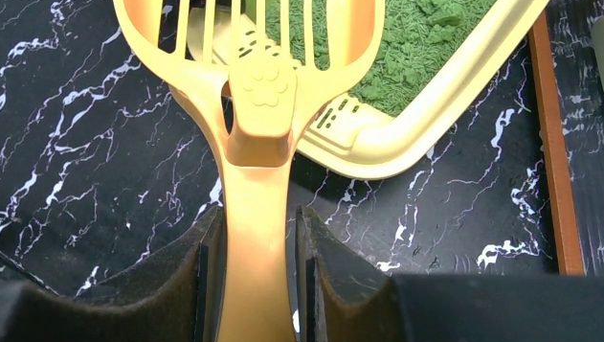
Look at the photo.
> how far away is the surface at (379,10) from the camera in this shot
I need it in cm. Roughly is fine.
Approximately 16 cm.
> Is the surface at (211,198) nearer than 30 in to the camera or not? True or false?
True.
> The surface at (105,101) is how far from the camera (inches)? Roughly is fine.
Approximately 19 in.
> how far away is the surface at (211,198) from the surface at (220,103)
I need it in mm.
Approximately 331 mm.
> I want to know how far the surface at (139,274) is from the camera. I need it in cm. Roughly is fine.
Approximately 8 cm.
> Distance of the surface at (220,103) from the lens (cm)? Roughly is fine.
Approximately 13 cm.
